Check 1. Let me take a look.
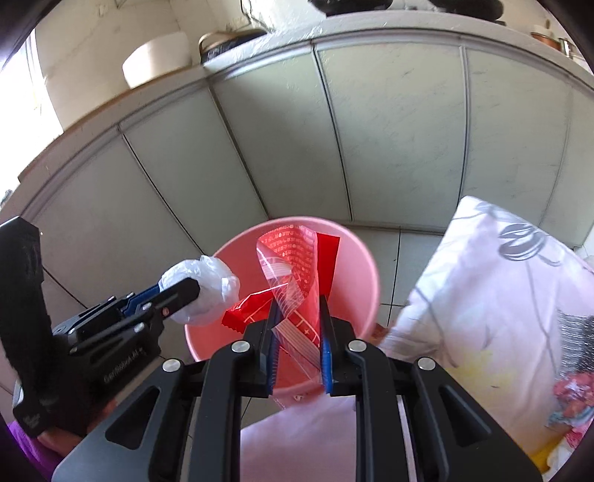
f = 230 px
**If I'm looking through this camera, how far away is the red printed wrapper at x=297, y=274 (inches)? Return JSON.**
{"estimate_in": 4.8}

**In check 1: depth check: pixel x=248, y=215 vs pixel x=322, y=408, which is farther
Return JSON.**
{"estimate": "pixel x=248, y=215"}

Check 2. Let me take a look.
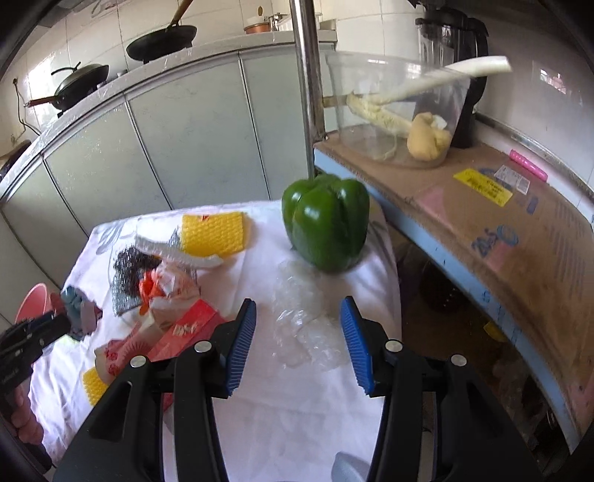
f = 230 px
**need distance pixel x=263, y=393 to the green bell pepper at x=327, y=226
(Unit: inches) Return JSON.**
{"estimate_in": 5.7}

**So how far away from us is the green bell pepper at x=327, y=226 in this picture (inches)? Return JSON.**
{"estimate_in": 7.1}

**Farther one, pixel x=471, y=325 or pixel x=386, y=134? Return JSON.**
{"estimate": "pixel x=471, y=325"}

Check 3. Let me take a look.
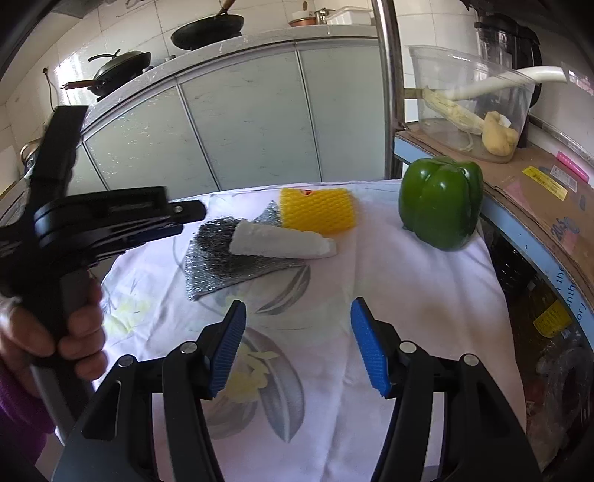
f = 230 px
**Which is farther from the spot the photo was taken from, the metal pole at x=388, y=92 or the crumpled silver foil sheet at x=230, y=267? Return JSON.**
{"estimate": "metal pole"}

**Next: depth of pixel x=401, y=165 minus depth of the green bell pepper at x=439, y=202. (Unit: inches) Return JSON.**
{"estimate_in": 8.9}

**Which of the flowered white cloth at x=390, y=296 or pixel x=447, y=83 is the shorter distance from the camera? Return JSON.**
{"estimate": "flowered white cloth at x=390, y=296"}

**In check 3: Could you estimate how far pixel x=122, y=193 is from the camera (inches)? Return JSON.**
{"estimate_in": 3.7}

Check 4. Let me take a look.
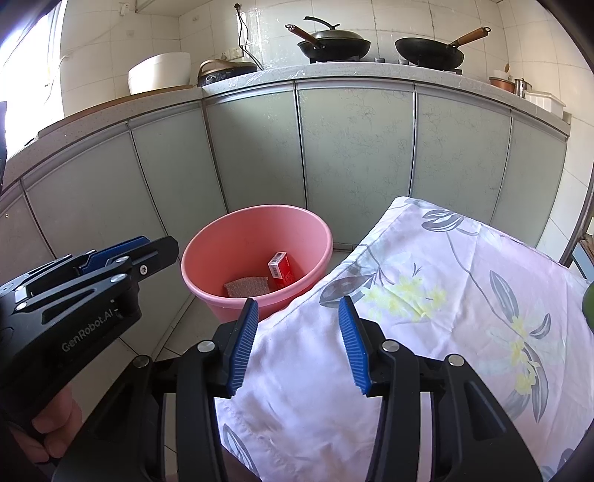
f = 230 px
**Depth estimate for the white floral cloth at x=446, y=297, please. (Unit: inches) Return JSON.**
{"estimate_in": 9.0}

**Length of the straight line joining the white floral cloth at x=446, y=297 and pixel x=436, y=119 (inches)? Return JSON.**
{"estimate_in": 25.4}

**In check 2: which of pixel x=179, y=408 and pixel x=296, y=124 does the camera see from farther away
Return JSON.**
{"estimate": "pixel x=296, y=124"}

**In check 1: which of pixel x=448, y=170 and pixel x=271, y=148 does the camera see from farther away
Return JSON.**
{"estimate": "pixel x=271, y=148"}

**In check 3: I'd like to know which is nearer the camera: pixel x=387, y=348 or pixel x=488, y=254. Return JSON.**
{"estimate": "pixel x=387, y=348"}

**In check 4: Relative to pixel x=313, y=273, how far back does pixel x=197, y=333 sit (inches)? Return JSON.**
{"estimate_in": 18.8}

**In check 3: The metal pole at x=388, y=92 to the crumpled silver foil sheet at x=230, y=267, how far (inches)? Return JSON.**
{"estimate_in": 14.5}

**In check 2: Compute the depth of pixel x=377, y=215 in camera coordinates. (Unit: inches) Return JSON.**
{"estimate_in": 10.5}

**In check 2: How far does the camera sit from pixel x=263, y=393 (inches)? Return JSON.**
{"estimate_in": 6.1}

